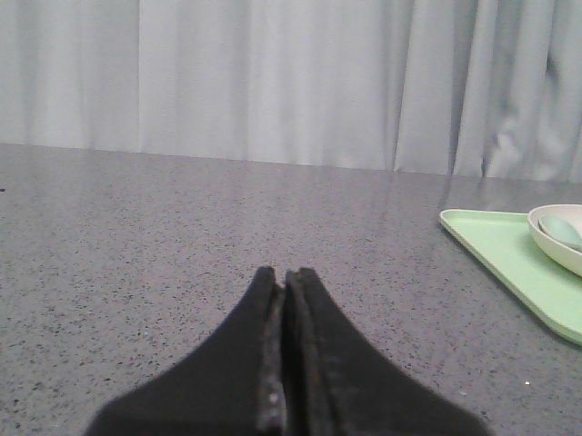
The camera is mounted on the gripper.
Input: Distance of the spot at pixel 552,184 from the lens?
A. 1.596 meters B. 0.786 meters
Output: B
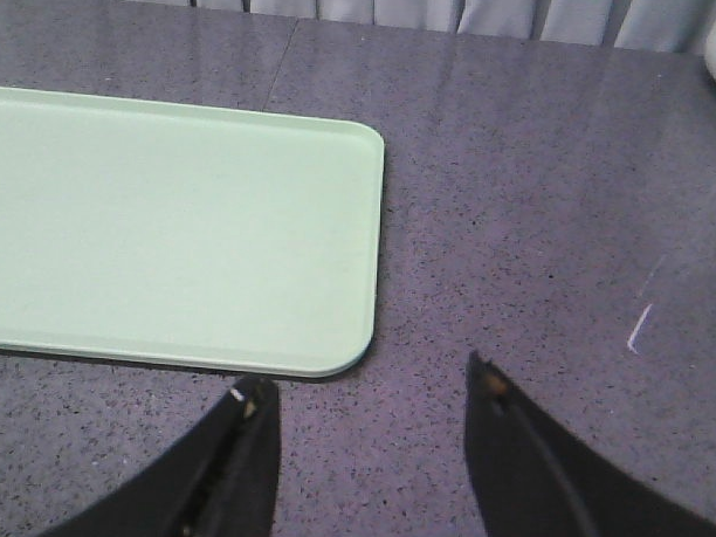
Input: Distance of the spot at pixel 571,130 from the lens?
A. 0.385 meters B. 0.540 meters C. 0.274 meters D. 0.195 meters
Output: B
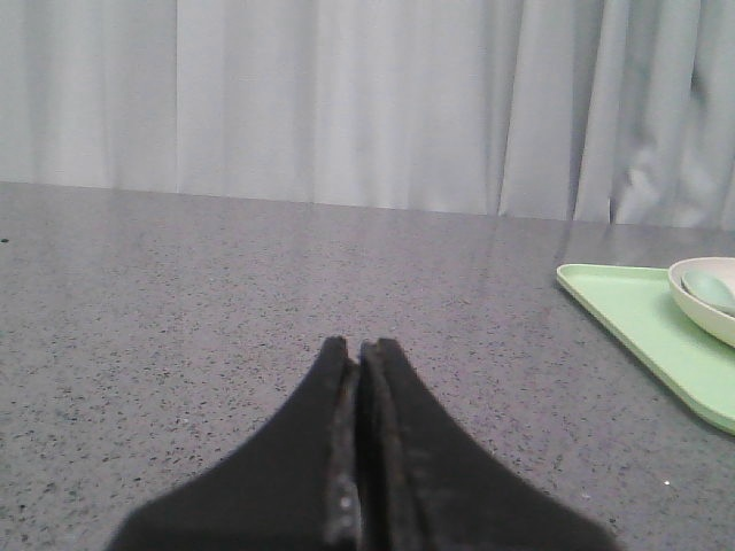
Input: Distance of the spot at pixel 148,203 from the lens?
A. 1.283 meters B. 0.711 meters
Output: B
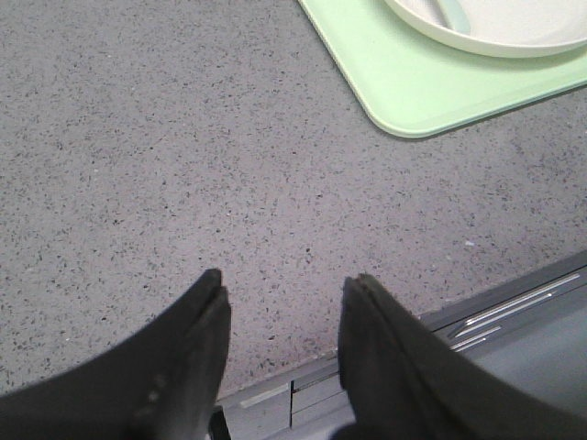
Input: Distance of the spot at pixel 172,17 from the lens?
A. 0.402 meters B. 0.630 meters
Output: A
